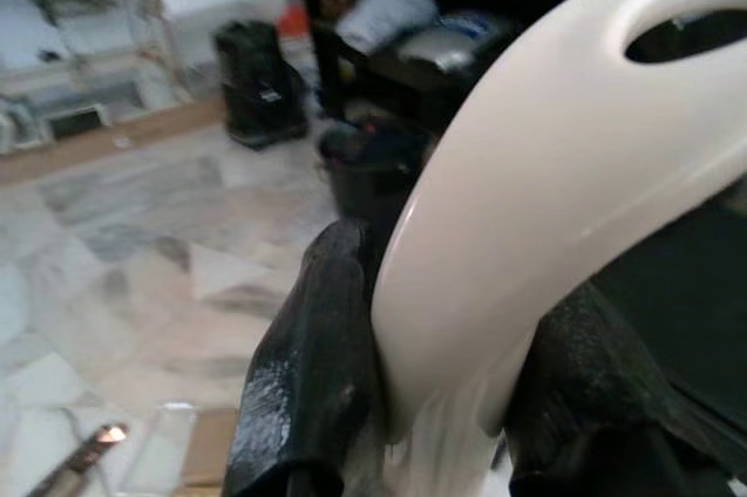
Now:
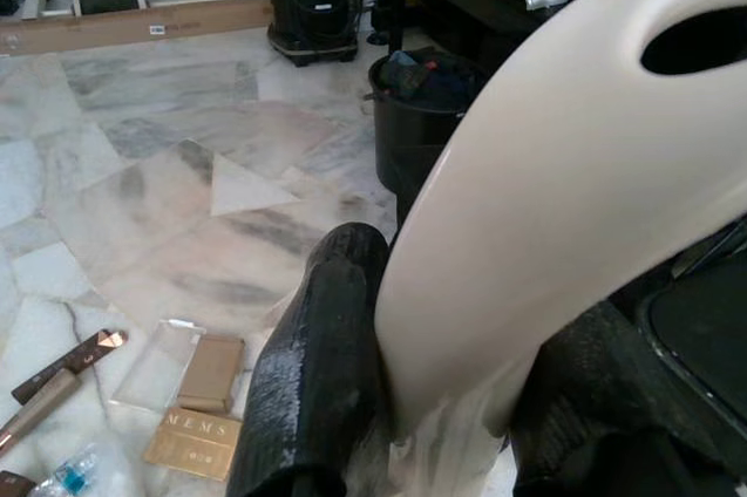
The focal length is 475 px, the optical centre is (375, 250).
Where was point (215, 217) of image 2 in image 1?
[197, 301]
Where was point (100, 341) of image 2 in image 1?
[100, 438]
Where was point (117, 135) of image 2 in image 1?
[97, 243]
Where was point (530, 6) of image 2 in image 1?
[443, 68]
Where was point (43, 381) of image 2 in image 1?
[49, 485]
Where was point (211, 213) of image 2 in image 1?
[193, 298]
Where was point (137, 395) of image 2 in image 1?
[143, 483]
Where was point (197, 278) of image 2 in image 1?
[187, 360]
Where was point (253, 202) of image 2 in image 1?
[231, 280]
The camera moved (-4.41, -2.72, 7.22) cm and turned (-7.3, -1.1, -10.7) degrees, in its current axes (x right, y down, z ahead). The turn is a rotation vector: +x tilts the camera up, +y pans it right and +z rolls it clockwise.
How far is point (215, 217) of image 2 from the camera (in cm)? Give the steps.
Same point in image 1: (197, 301)
Lens distortion: small
Without the rotation = (197, 301) rotated by (7.3, 1.1, 10.7) degrees = (207, 208)
Shift in y = 208 - 217 = -9 px, too small to triangulate
Estimated depth: about 107.8 cm
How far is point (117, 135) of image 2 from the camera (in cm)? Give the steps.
Same point in image 1: (97, 243)
Lens distortion: small
Without the rotation = (97, 243) rotated by (7.3, 1.1, 10.7) degrees = (116, 132)
Shift in y = 132 - 135 = -3 px, too small to triangulate
Estimated depth: about 128.2 cm
